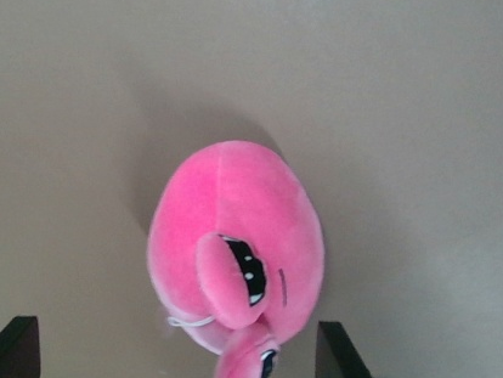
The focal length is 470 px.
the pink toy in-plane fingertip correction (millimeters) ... right 28 and up 0
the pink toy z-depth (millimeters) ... 315
